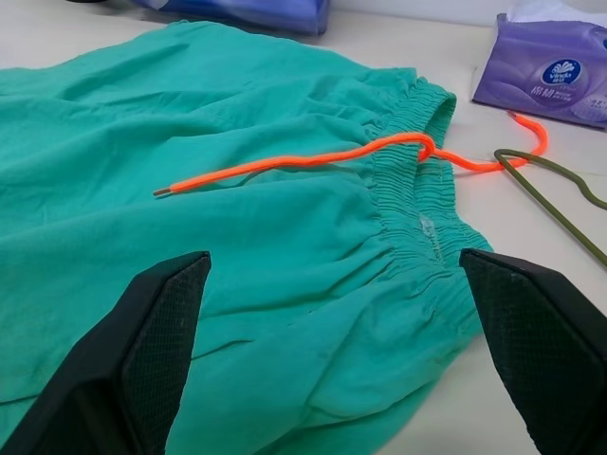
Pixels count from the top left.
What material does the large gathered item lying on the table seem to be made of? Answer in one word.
Fabric

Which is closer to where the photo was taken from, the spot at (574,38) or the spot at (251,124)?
spot at (251,124)

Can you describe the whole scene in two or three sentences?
A teal garment with a gathered elastic band lies on a white surface, with a bright orange cord across it and an olive green cord crossing the orange one at the right. A purple soft pack sits at the upper right and a blue package is partly visible at the top. Two black gripper fingers reach in from the lower left and right.

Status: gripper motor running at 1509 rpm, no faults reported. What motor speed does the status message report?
The status message reports a motor speed of 1509 rpm.

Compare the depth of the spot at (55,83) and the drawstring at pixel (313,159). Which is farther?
spot at (55,83)

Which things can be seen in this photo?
A teal garment, an orange cord, an olive green cord, a purple pack, a blue package and two black gripper fingers are in view.

